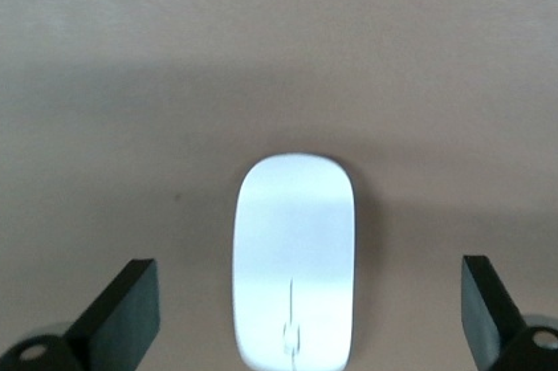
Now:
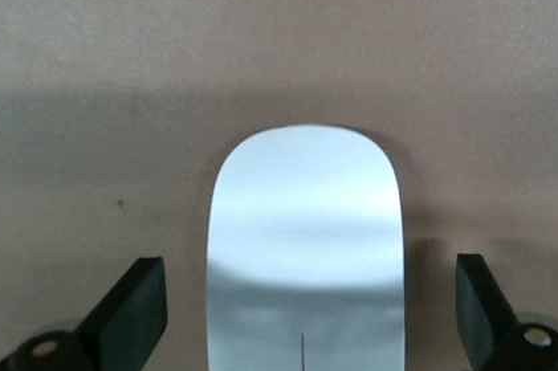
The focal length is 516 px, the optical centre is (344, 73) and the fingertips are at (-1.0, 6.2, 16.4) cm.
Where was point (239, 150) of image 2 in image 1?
[254, 170]
